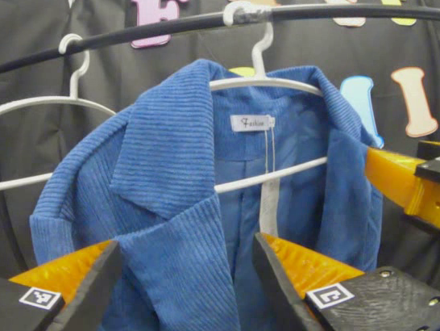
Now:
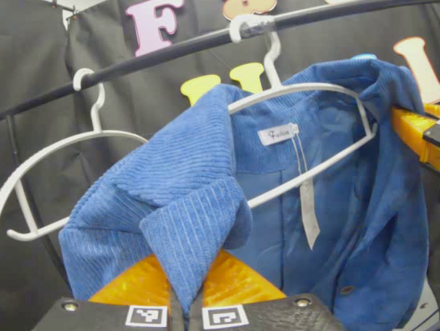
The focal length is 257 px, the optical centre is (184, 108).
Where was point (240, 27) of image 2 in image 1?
[235, 12]
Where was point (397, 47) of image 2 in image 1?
[395, 74]
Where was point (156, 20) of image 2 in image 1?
[159, 11]
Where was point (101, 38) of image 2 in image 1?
[102, 20]
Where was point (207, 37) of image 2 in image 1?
[200, 18]
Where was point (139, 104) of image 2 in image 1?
[126, 92]
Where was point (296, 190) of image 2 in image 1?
[259, 188]
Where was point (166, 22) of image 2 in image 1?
[168, 13]
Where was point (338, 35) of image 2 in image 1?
[338, 53]
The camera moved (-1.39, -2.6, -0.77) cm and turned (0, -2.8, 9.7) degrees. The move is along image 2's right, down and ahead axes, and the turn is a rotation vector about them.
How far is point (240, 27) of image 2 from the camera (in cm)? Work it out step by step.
Match in image 1: (235, 12)
Lens distortion: too large to triangulate
Depth ≈ 25.7 cm
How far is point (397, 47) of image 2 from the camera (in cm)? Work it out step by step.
Match in image 1: (395, 74)
Lens distortion: too large to triangulate
Depth ≈ 70.4 cm
